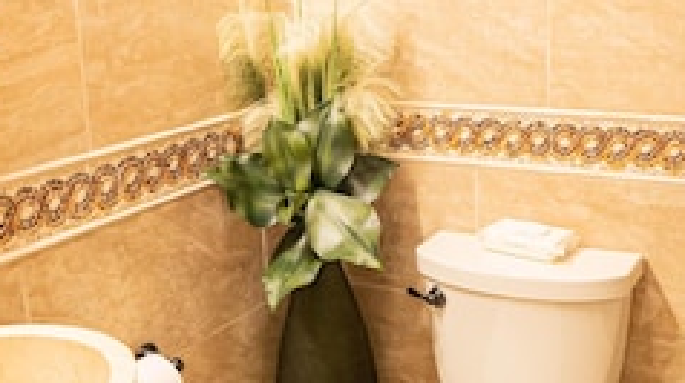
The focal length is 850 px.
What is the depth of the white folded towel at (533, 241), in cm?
175.3
